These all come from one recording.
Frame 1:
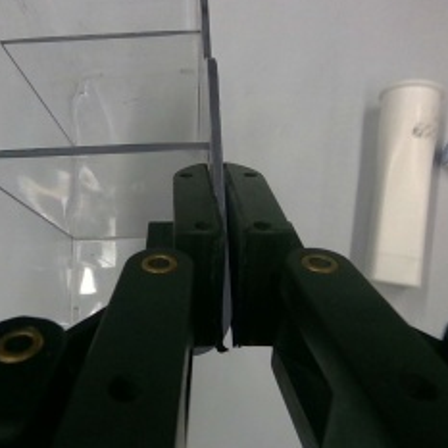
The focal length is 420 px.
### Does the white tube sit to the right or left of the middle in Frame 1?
right

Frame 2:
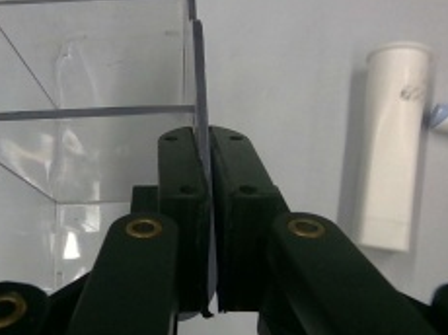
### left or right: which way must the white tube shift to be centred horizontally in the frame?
left

